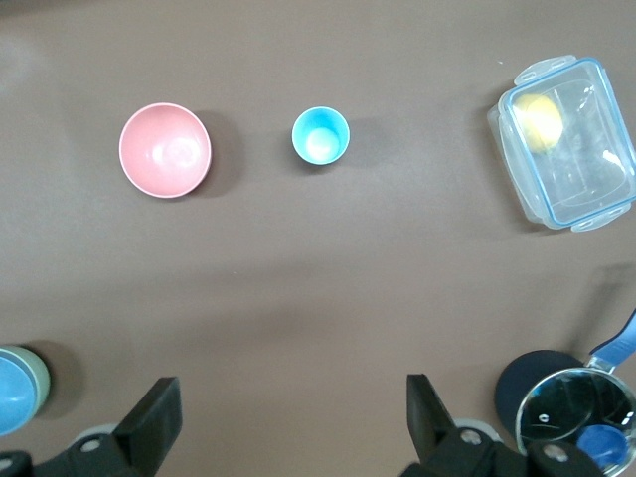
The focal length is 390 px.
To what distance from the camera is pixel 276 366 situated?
62.6cm

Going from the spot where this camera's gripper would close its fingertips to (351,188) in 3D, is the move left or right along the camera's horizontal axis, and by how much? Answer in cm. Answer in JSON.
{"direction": "right", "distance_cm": 5.8}

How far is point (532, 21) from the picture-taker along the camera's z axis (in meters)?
0.556

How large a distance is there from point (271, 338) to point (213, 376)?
0.390 ft

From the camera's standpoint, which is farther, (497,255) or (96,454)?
(497,255)

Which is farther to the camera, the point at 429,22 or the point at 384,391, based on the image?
the point at 384,391

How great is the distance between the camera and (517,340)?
60.6 cm

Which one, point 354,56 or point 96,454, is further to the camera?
point 354,56

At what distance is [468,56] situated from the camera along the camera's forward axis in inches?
22.26

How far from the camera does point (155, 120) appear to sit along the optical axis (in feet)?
1.883

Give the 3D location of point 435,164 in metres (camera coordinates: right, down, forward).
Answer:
(0.175, -0.115, 0.584)

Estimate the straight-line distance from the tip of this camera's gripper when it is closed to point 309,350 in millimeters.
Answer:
472

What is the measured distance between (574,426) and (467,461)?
0.594 m

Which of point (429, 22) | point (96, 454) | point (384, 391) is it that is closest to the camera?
point (96, 454)

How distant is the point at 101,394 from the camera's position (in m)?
0.645

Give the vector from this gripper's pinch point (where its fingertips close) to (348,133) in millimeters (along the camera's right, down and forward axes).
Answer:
(50, -211, 382)

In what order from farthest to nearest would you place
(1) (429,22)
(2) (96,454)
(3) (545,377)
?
(1) (429,22)
(3) (545,377)
(2) (96,454)

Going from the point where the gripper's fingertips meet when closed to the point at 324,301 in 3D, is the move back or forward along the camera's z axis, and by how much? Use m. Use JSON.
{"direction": "forward", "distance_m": 0.448}

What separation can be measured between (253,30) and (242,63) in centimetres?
5.1

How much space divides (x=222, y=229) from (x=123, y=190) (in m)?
0.169

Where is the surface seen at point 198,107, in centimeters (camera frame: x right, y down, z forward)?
(-18.8, -20.4, 58.9)

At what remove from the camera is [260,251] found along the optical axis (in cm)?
60.8

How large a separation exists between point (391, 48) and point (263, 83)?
0.648 feet

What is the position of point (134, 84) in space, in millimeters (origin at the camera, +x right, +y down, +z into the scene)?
(-287, -240, 590)

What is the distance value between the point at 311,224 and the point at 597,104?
0.441m

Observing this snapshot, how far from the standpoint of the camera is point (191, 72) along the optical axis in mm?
584

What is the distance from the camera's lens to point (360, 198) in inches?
23.36
